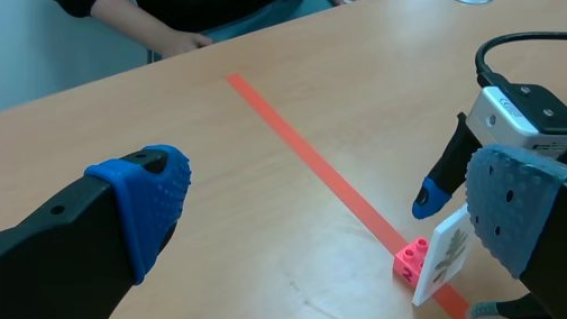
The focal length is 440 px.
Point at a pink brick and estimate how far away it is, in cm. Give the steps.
Position in the image: (410, 260)
Edge pixels: (403, 278), (416, 238)
Size in pixels = sqrt((416 - 403)^2 + (278 - 238)^2) = 42 px
Actual size ≈ 3.4 cm
Distance = focal length * actual size / size in pixels = 440 * 3.4 / 42 = 35.6 cm
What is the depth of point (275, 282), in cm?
36.3
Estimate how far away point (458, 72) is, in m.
0.592
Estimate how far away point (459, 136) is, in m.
0.318
